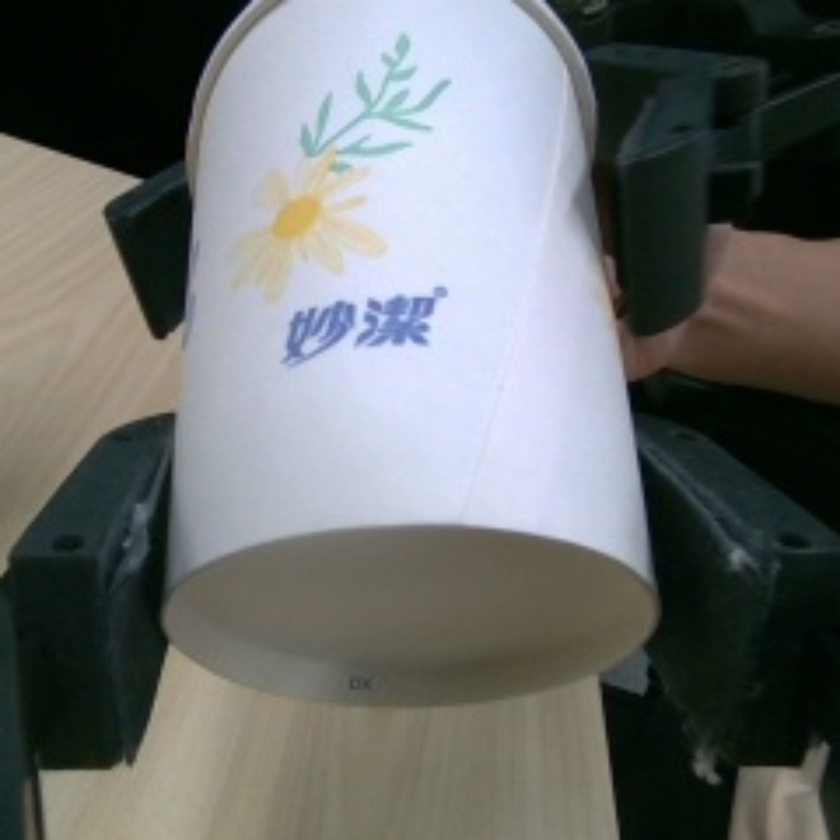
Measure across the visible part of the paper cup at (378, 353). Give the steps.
Real size ≈ 4.8 cm
Edges: (183, 353), (617, 353)
Size in the image = 617 − 183 = 434 px
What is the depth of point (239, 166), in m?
0.088
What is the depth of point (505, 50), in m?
0.085
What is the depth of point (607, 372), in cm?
8.0
